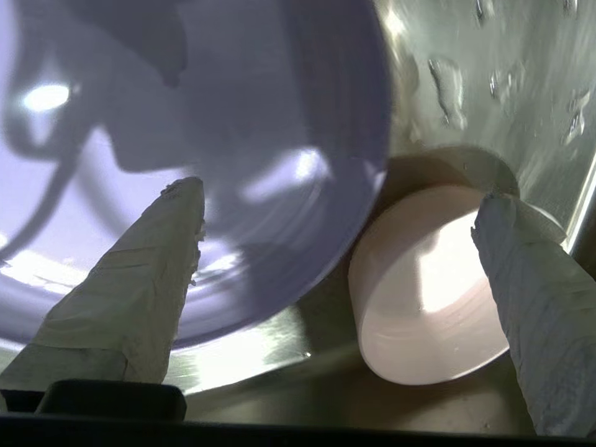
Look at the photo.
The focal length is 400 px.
depth to the plate at pixel 151,123: 17.0 centimeters.
distance from camera to the bowl at pixel 425,298: 22.7 centimeters.
est. distance the bowl at pixel 425,298 to the plate at pixel 151,123: 16.9 centimeters.
depth reading for the spot at pixel 413,198: 20.7 centimeters.
less depth (the spot at pixel 141,89 vs the spot at pixel 254,225): The spot at pixel 141,89.
depth at the spot at pixel 250,133: 18.2 centimeters.
